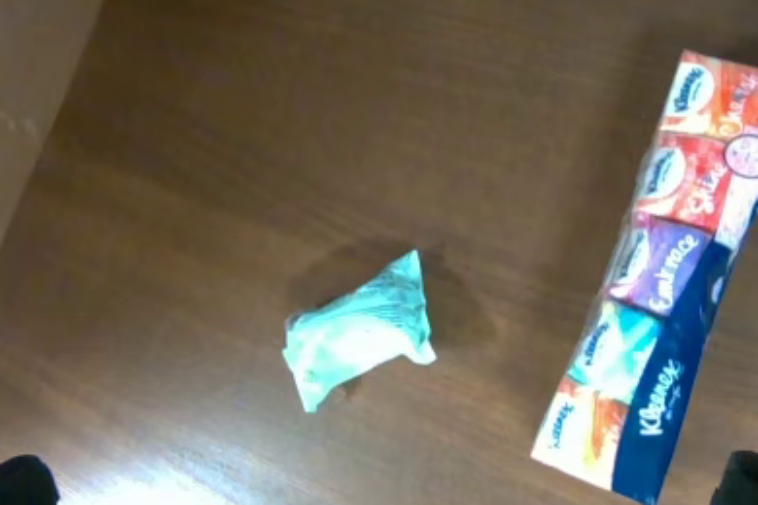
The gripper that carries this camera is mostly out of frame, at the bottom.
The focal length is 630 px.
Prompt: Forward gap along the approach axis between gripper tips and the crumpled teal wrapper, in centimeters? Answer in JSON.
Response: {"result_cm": 29.9}

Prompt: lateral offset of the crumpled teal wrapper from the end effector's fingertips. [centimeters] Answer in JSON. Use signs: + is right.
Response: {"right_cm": -3.3}

